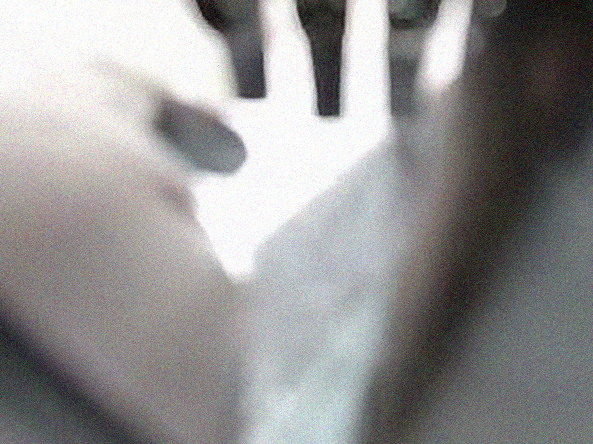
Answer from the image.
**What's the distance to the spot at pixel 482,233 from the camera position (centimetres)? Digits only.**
5.3

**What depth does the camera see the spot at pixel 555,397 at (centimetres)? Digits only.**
6.0

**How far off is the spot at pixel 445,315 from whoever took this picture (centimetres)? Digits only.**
6.2

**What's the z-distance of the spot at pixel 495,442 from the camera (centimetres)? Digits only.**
6.8

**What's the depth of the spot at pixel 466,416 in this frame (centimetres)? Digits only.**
6.7

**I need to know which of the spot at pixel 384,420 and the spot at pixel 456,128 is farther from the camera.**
spot at pixel 384,420

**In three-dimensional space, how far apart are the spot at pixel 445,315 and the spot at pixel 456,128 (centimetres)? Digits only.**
1.9

